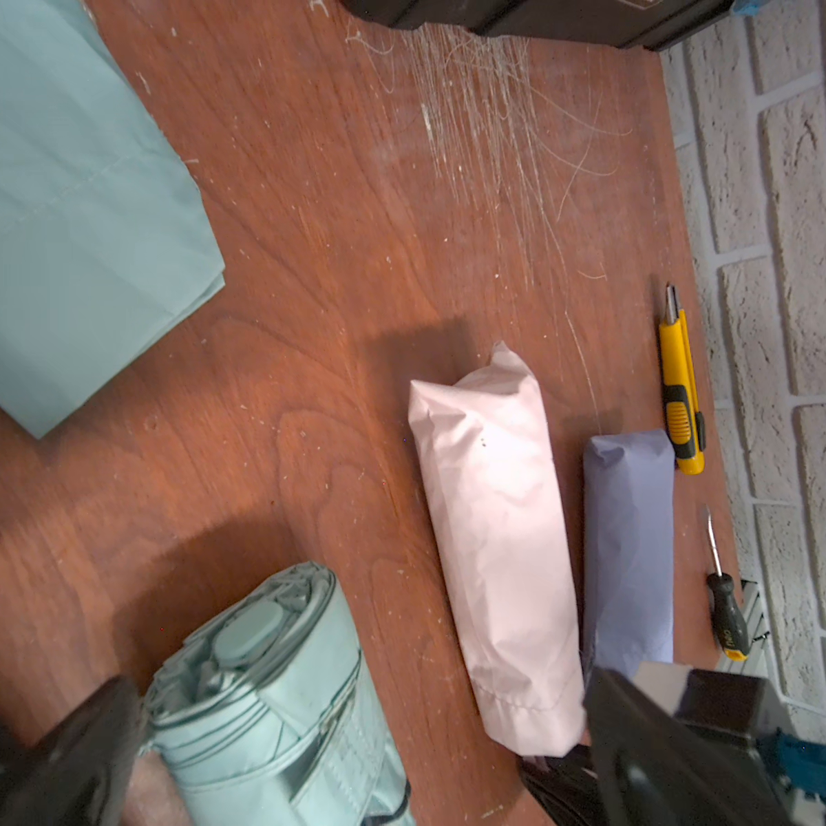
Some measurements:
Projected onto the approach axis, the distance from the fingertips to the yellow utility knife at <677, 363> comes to 0.306 metres.
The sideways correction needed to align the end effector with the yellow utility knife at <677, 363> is 0.260 metres to the right.
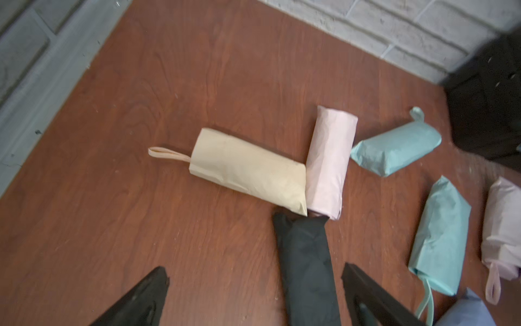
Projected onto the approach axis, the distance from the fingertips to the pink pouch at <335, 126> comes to 0.227 metres.
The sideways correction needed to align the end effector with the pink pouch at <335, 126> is 0.126 metres to the right.
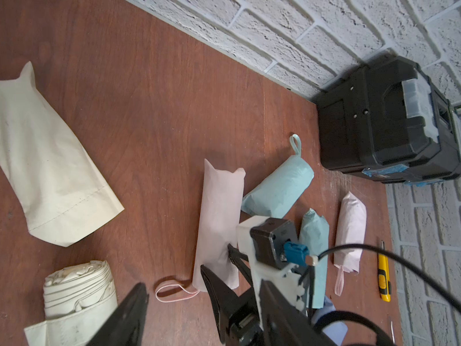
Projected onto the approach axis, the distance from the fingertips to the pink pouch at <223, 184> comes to 0.186 metres.
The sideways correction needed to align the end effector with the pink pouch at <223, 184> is 0.027 metres to the right.
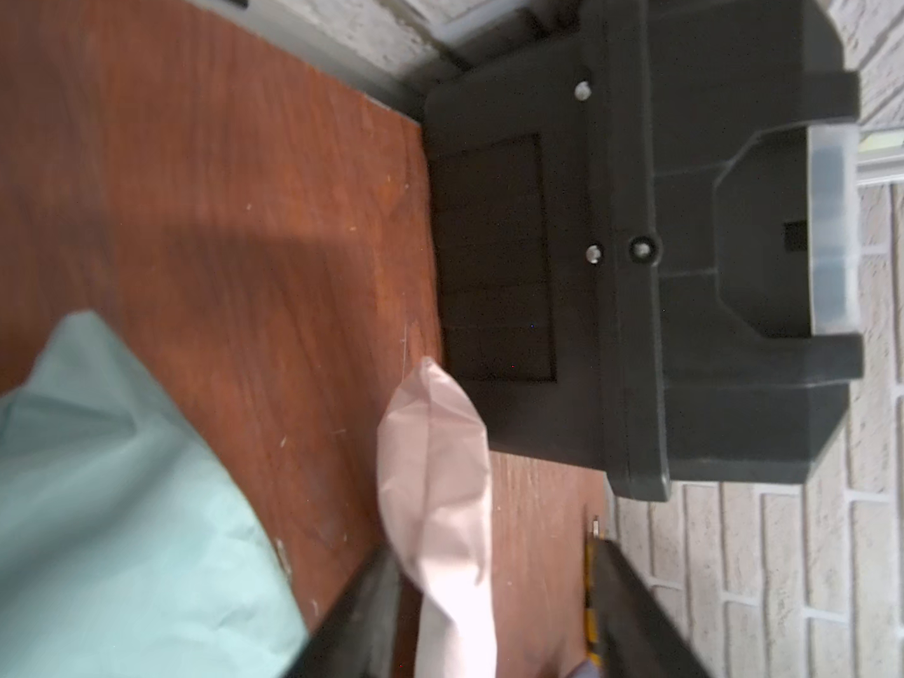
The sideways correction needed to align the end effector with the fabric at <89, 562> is 0.081 metres to the left.
